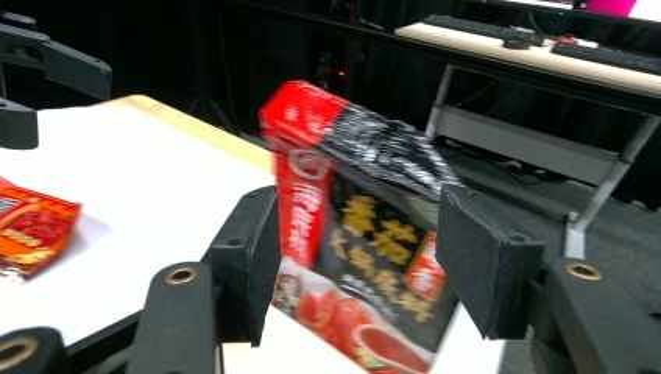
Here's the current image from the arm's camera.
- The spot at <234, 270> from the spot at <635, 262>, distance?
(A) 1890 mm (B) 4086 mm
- A
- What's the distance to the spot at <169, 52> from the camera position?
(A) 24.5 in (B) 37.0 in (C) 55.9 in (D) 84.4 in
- C
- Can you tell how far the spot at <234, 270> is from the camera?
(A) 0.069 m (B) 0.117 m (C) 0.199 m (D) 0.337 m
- A
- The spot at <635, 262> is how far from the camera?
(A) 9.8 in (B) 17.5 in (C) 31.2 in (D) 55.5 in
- D
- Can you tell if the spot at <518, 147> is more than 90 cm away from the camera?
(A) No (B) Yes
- B
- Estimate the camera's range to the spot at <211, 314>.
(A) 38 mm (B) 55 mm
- B
